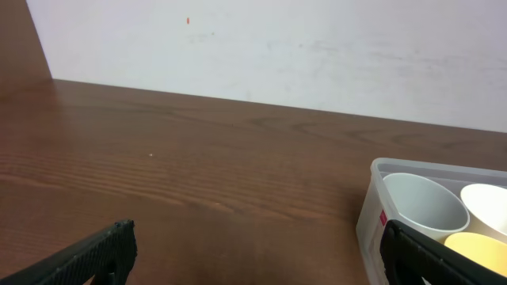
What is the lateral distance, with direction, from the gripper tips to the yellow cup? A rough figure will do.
7 inches to the right.
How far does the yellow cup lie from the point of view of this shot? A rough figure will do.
8 inches.
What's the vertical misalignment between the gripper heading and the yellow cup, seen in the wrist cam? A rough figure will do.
4 inches down.
